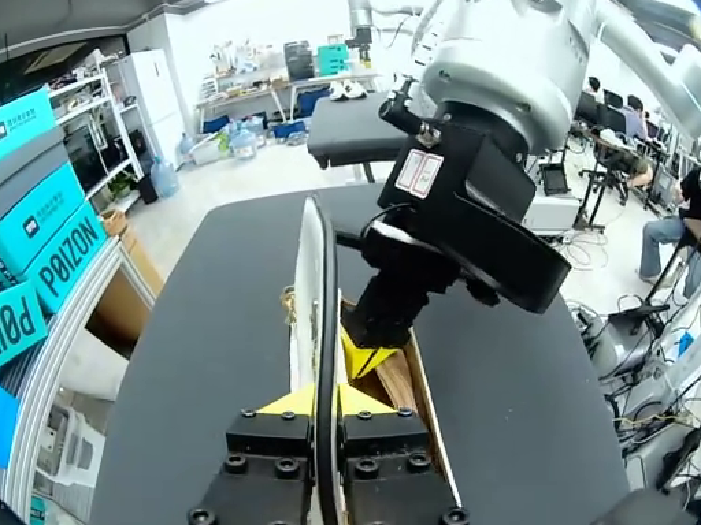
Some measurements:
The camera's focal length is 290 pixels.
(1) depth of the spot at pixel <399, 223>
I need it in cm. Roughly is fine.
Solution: About 16cm.
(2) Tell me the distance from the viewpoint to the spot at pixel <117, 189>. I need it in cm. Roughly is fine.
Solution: Depth: 273cm.
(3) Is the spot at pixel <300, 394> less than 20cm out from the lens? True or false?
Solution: True.
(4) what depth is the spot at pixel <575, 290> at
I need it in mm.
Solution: Maybe 1392mm.
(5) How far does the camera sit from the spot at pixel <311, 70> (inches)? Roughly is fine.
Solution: About 142in from the camera.
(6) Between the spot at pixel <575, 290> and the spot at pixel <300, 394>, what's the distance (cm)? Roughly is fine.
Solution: That's roughly 192cm.
